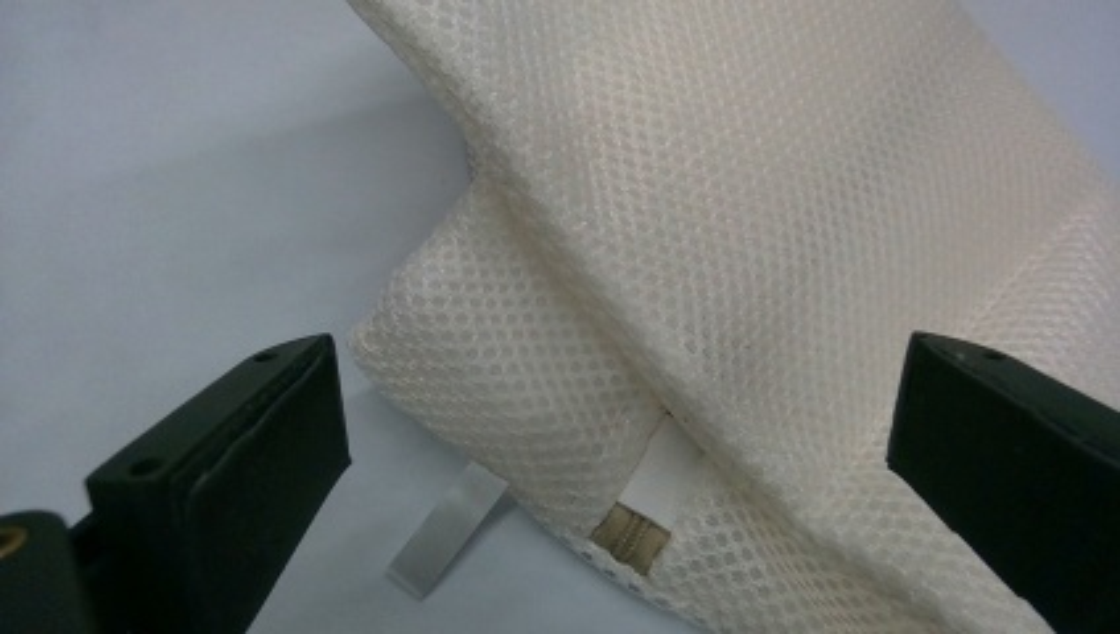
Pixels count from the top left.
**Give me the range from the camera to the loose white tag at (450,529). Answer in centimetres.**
14.4 centimetres or so.

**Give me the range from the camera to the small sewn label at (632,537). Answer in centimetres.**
14.8 centimetres or so.

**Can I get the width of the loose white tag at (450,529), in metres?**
I'd estimate 0.012 metres.

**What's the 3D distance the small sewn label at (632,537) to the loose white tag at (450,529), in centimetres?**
approx 4.7 centimetres

